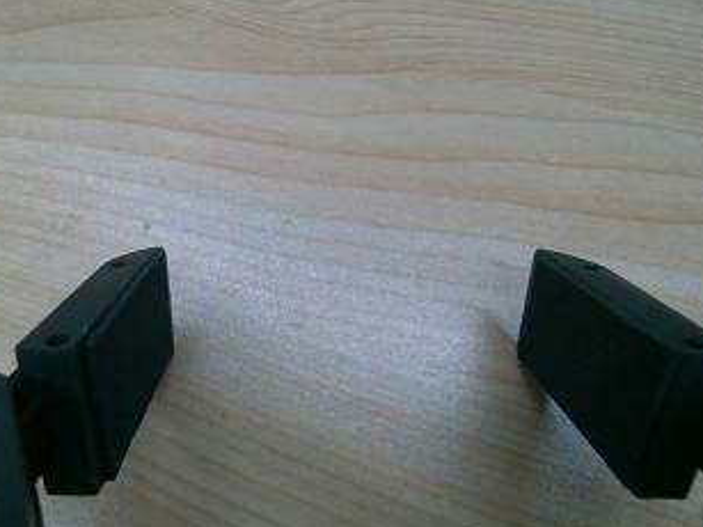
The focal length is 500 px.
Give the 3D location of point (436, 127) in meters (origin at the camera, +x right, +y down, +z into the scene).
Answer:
(0.022, -0.036, 0.132)

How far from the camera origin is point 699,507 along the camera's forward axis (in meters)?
0.08

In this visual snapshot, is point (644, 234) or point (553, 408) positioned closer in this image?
point (553, 408)

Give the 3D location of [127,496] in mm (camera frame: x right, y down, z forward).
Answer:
(-40, 41, 84)

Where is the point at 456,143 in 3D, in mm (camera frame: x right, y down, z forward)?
(27, -31, 130)

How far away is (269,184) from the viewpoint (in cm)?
12.0

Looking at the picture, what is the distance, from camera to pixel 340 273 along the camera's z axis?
0.358ft

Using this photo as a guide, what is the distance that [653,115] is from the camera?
0.14m

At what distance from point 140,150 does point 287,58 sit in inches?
1.96

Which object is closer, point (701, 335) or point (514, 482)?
point (701, 335)

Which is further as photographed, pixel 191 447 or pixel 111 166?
pixel 111 166

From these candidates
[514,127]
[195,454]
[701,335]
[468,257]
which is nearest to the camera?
[701,335]

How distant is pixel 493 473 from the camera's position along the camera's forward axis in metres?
0.09

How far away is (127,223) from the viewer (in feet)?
0.36

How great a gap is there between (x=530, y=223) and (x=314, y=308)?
0.180ft

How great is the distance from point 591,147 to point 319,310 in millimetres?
84

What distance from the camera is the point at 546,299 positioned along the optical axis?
0.09 m

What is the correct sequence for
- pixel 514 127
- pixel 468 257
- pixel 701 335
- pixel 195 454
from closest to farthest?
pixel 701 335, pixel 195 454, pixel 468 257, pixel 514 127

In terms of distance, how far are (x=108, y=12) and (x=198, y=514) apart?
0.470ft

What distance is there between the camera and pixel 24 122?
0.403 feet

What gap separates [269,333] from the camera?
101mm

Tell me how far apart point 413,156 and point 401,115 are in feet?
0.05
